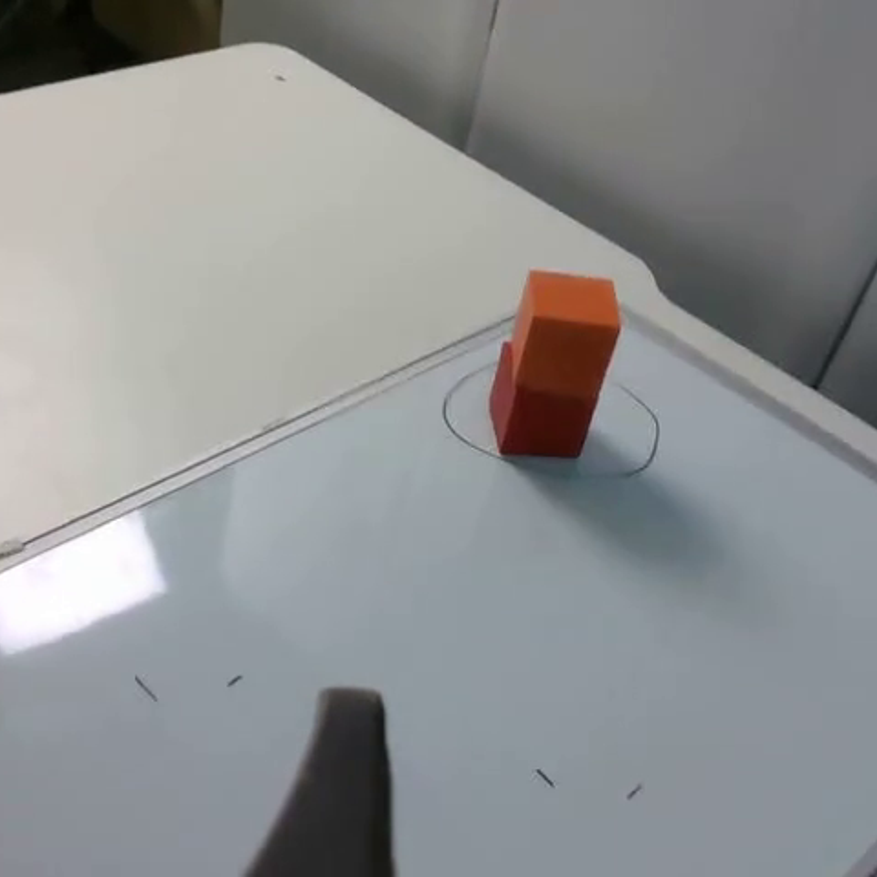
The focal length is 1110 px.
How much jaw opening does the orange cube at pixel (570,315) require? 55 millimeters
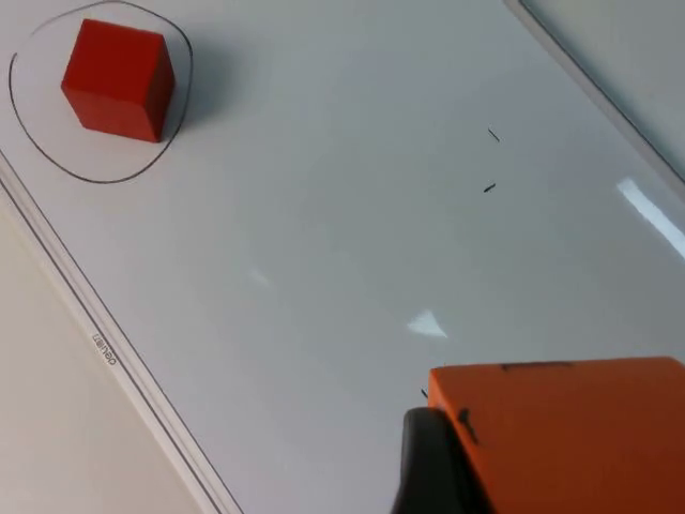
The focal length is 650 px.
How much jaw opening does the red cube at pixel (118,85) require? 67 millimeters
